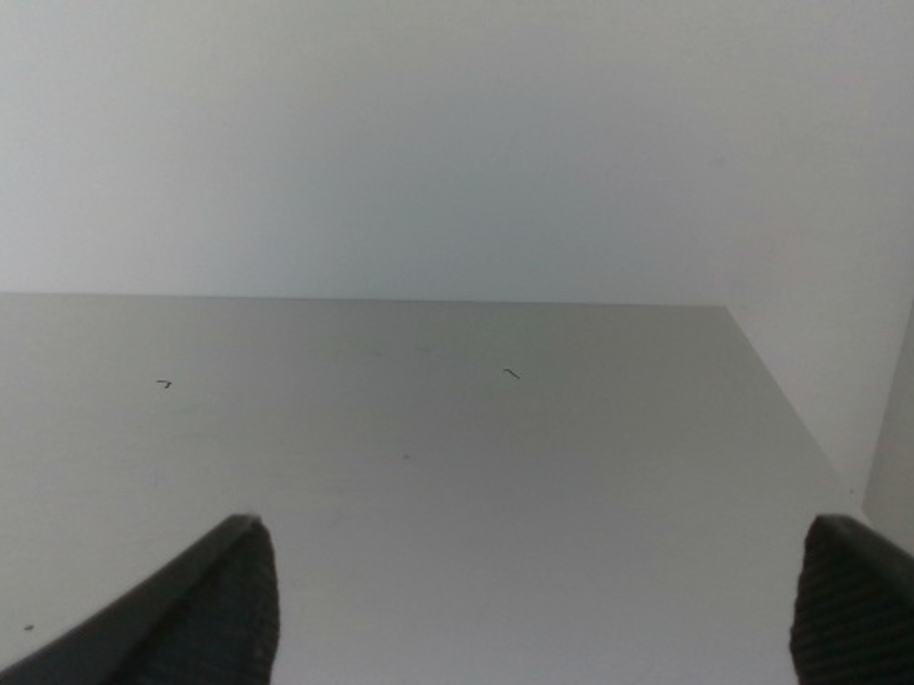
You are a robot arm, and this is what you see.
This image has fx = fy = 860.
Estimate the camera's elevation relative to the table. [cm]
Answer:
25.5 cm
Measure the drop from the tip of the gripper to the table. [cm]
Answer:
17.6 cm
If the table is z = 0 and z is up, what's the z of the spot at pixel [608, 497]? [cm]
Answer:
0.0 cm
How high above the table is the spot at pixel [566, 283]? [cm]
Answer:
2.0 cm
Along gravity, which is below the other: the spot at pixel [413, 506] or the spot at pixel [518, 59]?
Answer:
the spot at pixel [413, 506]
